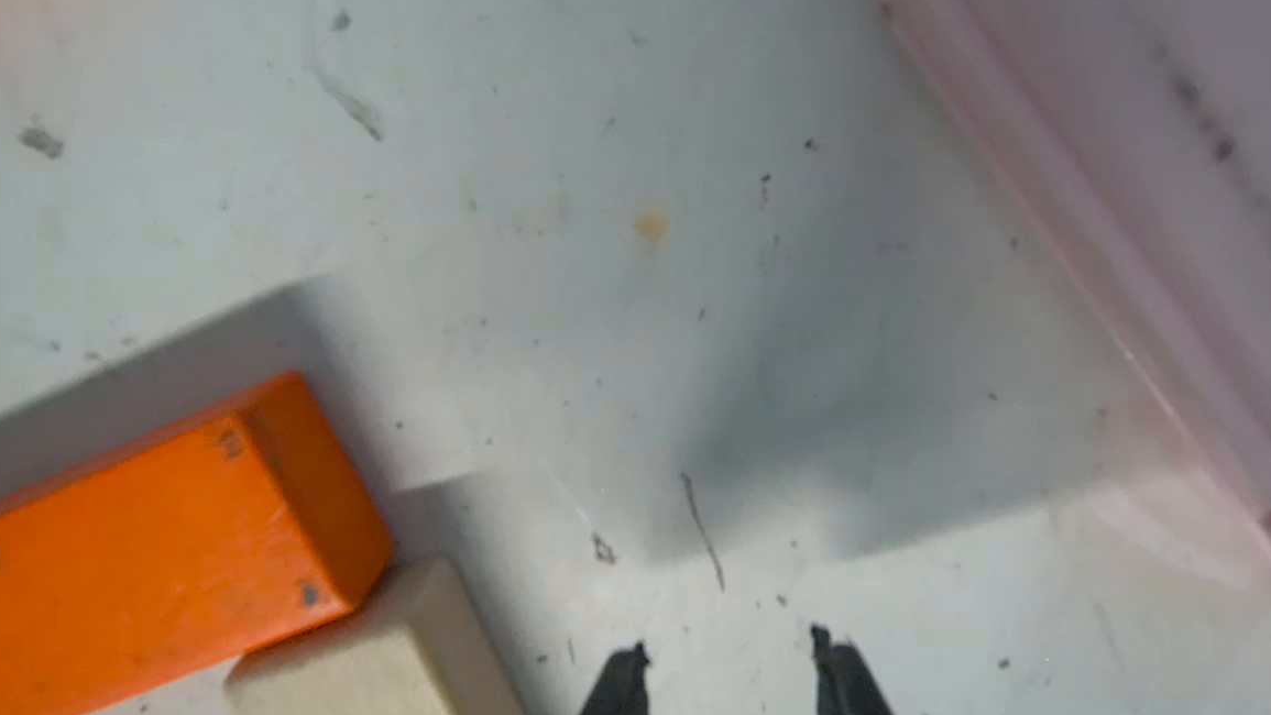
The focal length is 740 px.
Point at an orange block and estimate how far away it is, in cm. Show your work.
Position in the image: (210, 542)
Opposite edges: (0, 505), (92, 711)
Size in pixels = √((92 - 0)² + (711 - 505)²) = 226 px
True size ≈ 2.9 cm
Distance from the camera = focal length · true size / size in pixels = 740 · 2.9 / 226 = 9.5 cm
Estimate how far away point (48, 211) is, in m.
0.10
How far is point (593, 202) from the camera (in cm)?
9.6
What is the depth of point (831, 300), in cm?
9.8
